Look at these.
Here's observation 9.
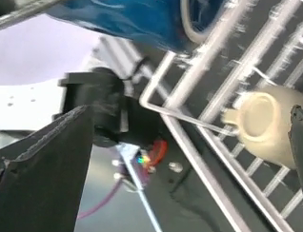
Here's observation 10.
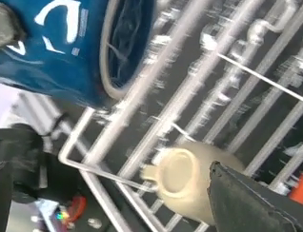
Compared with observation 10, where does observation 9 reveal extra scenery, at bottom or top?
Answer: bottom
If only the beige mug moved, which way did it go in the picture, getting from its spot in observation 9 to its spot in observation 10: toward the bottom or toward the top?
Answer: toward the bottom
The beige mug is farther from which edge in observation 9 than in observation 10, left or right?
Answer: left
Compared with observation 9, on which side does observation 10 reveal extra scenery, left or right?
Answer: right
